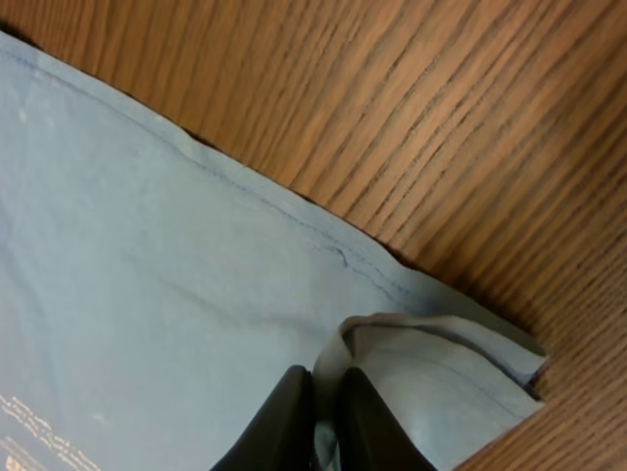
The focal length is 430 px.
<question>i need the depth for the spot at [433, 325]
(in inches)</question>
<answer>6 inches.</answer>
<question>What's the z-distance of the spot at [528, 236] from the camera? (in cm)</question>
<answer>14 centimeters.</answer>
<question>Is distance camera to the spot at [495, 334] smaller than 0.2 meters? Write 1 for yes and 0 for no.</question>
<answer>1</answer>
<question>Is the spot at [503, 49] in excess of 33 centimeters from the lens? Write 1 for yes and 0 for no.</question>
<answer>0</answer>
